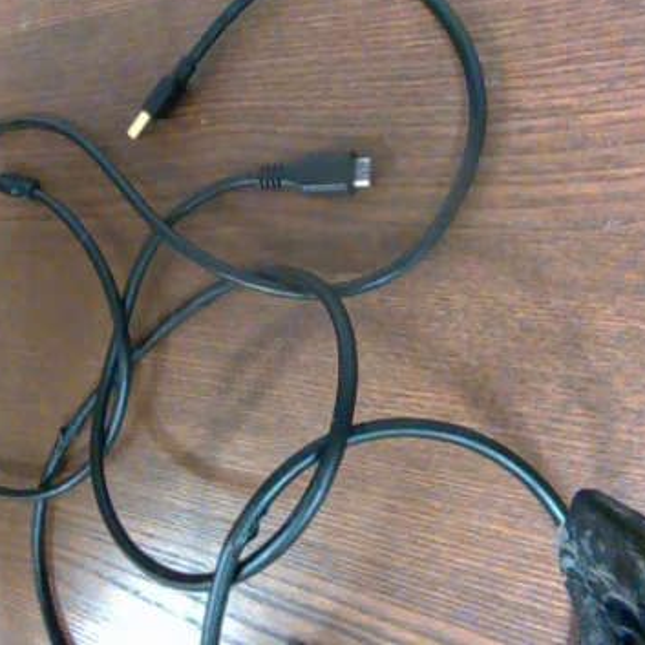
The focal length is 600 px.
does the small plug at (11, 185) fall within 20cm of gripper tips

no

